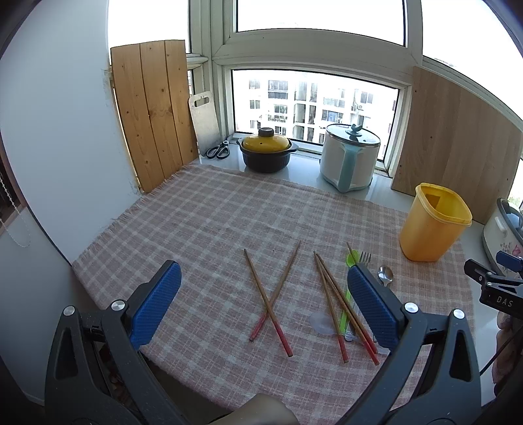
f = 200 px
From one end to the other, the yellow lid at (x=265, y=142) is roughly fourteen centimetres.
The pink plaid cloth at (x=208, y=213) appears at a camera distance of forty-eight centimetres.
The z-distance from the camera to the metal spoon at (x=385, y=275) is thirty-three centimetres.
